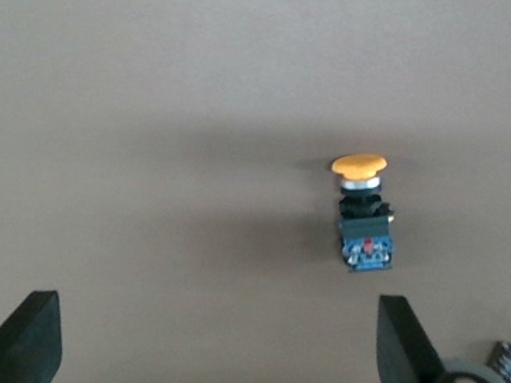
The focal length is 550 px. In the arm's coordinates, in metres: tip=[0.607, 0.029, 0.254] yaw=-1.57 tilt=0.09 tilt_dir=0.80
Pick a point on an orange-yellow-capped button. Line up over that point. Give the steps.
Orange-yellow-capped button: at (363, 165)
Where the gripper would land: (263, 171)
Error right in the picture ~ 0.073 m
Error up in the picture ~ 0.007 m
Picture right, in the arm's axes = (cos(yaw), sin(yaw)) = (cos(-1.57), sin(-1.57)) = (0.001, -1.000)
Picture up, in the arm's axes = (-sin(yaw), cos(yaw)) = (1.000, 0.001)
Move = error right * picture right + error up * picture up = 0.073 * (0.001, -1.000) + 0.007 * (1.000, 0.001) = (0.007, -0.073) m
Goal = tip + move = (0.607, 0.029) + (0.007, -0.073) = (0.614, -0.044) m
Distance to move = sqrt(0.007**2 + (-0.073)**2) = 0.073 m
Lined up to begin with (within 0.02 m)? 0.073 >= 0.02, so no
